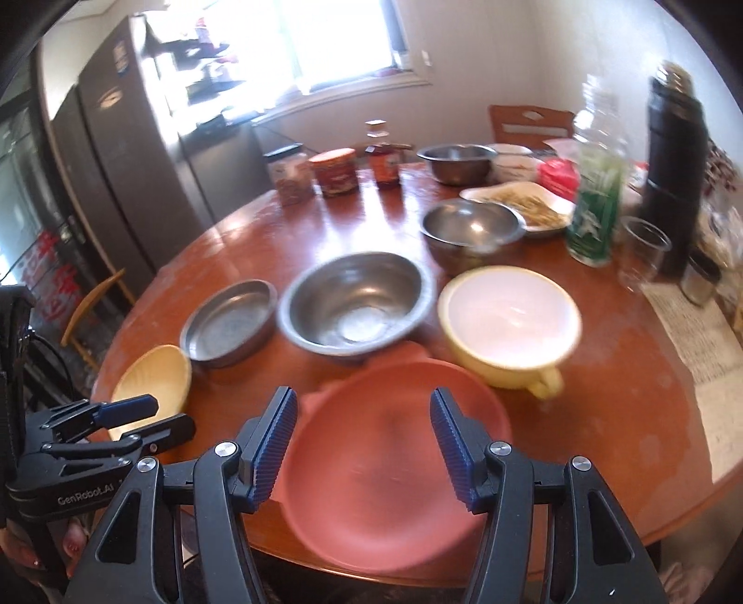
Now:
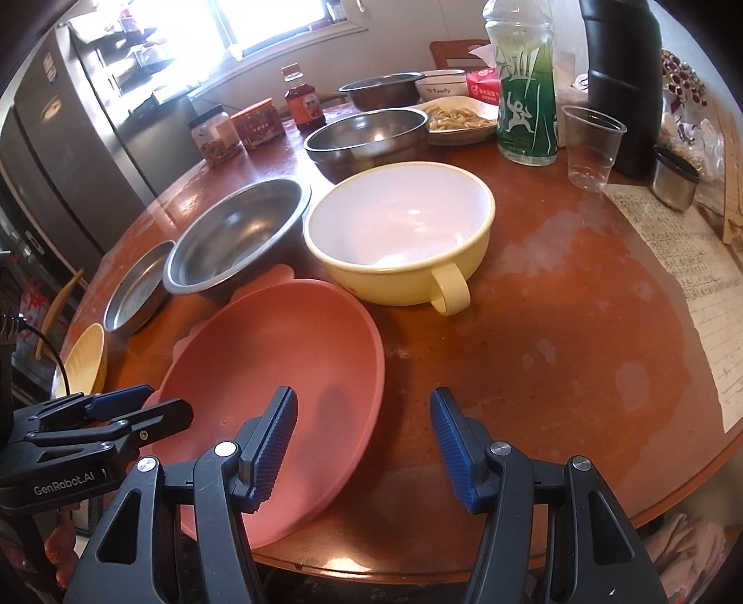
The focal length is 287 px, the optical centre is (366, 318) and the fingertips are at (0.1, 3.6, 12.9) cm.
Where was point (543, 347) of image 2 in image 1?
[595, 422]
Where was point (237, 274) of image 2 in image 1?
[379, 346]
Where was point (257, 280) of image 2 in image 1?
[390, 352]
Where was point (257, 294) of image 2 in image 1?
[397, 366]
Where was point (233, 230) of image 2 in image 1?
[345, 289]
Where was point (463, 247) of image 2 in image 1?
[563, 357]
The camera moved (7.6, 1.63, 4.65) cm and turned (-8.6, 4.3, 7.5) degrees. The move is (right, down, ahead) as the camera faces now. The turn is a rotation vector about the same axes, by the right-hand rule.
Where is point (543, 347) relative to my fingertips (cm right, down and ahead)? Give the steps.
Match in image 1: (595, 422)
Lens distortion: too large to triangulate
Estimated depth ≈ 13.3 cm
Right of the camera ≈ 9.5 cm
Down from the camera ≈ 1.6 cm
Offset = (right, down, depth) - fingertips = (9.5, 1.6, 13.3) - (0.1, 3.6, 12.9) = (9.4, -2.0, 0.4) cm
Is that point where the fingertips would close? no
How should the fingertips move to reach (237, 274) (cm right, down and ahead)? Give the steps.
Match in image 1: (379, 346)
Lens distortion: too large to triangulate
Estimated depth ≈ 16.7 cm
Right of the camera ≈ -8.2 cm
Down from the camera ≈ -2.8 cm
Offset = (right, down, depth) - fingertips = (-8.2, -2.8, 16.7) - (0.1, 3.6, 12.9) = (-8.3, -6.4, 3.8) cm
Is that point where the fingertips would close? no
